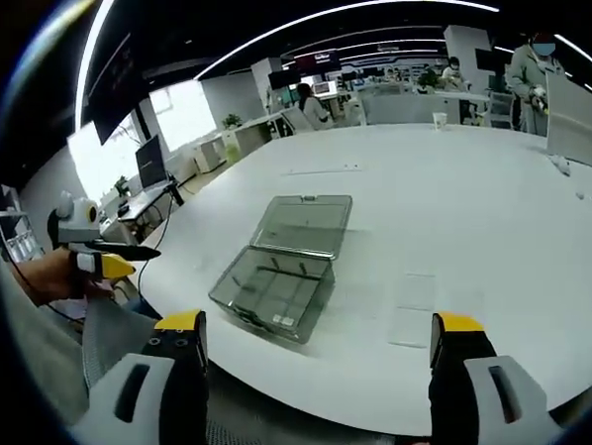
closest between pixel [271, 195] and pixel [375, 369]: Pixel [375, 369].
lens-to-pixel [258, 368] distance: 22 cm.
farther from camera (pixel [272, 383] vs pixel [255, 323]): Pixel [255, 323].
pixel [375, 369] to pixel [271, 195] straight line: 53 cm.
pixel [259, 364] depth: 22 cm.
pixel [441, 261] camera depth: 26 cm.
